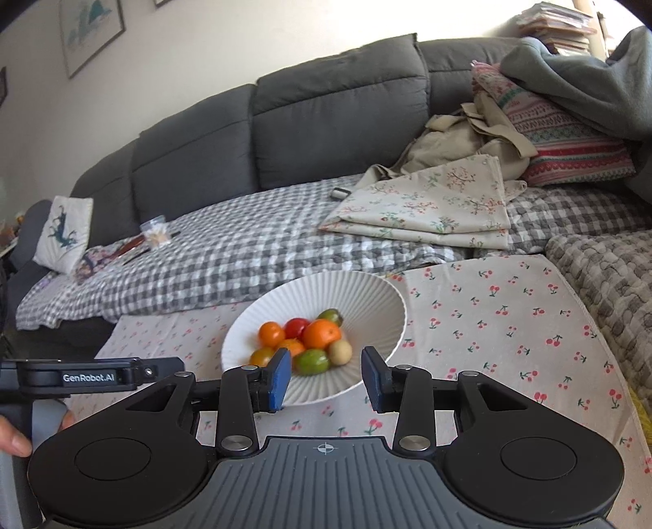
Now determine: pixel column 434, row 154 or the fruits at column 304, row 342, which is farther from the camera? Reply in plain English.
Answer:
Between pixel column 434, row 154 and the fruits at column 304, row 342, the object deeper in the scene is pixel column 434, row 154.
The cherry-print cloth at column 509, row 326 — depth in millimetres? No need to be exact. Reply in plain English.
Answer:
The picture puts the cherry-print cloth at column 509, row 326 at a depth of 288 millimetres.
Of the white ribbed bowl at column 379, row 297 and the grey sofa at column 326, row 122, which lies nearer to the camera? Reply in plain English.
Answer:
Of the white ribbed bowl at column 379, row 297 and the grey sofa at column 326, row 122, the lower depth value goes to the white ribbed bowl.
